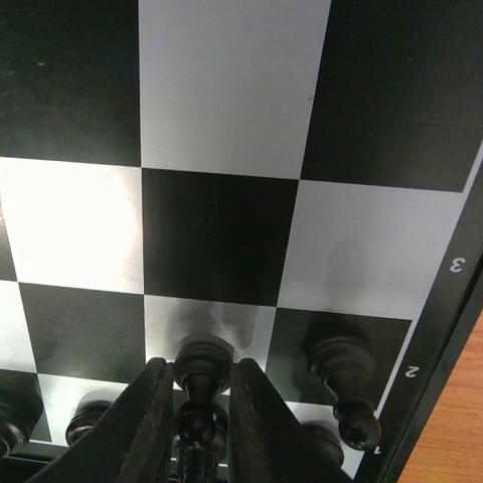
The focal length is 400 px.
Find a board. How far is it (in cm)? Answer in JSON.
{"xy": [123, 180], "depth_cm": 8.1}
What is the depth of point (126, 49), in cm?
6.9
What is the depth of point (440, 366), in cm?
9.7
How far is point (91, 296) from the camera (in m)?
0.096
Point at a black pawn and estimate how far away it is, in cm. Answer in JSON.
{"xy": [342, 362], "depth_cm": 9.0}
